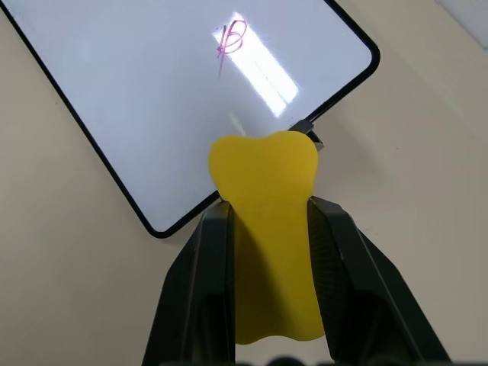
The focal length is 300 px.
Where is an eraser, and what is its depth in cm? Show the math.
Pixel: (268, 235)
Opposite edges: (261, 138), (273, 335)
Span in the image = sqrt((273 - 261)**2 + (335 - 138)**2) = 197 px
Actual span ~ 6.2 cm
Distance = focal length * actual span / span in the image = 300 * 6.2 / 197 = 9.4 cm
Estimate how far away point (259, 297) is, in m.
0.091
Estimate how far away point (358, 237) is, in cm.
7.0
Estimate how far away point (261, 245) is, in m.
0.094
